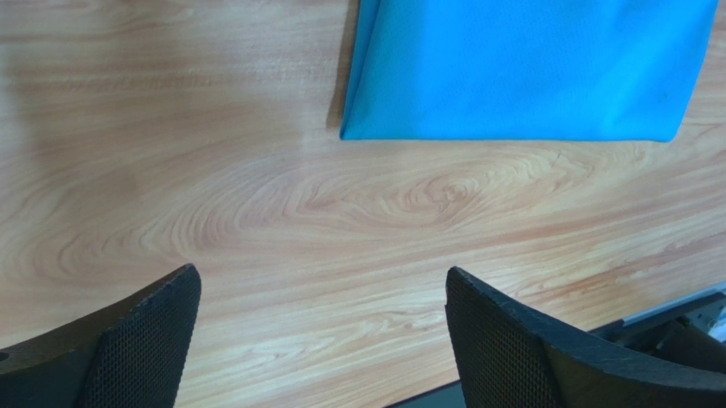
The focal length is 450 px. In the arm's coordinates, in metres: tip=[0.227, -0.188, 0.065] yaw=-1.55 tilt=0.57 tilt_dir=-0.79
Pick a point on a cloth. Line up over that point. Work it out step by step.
Cloth: pixel (509, 51)
Where the gripper would land: (264, 202)
Offset right in the picture ≈ 0.104 m
Offset up in the picture ≈ 0.062 m
Picture right, in the arm's axes = (cos(yaw), sin(yaw)) = (cos(-1.55), sin(-1.55)) = (0.021, -1.000)
Picture up, in the arm's axes = (-sin(yaw), cos(yaw)) = (1.000, 0.021)
Move = offset right × picture right + offset up × picture up = 0.104 × (0.021, -1.000) + 0.062 × (1.000, 0.021) = (0.064, -0.103) m
New position = tip + move = (0.227, -0.188) + (0.064, -0.103) = (0.291, -0.291) m
Distance to move = √(0.064² + (-0.103)²) = 0.121 m
Lined up before moving (within 0.02 m)? 0.121 ≥ 0.02, so no
